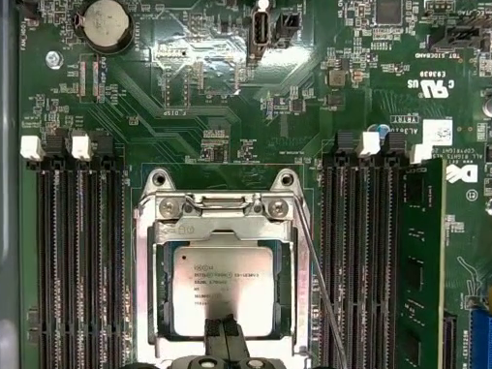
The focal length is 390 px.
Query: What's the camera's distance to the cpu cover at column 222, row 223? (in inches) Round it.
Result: 6in
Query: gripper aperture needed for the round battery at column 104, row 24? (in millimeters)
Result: 24mm
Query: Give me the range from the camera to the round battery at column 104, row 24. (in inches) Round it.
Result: 6in
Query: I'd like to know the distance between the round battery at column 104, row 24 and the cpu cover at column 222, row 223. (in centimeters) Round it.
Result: 10cm
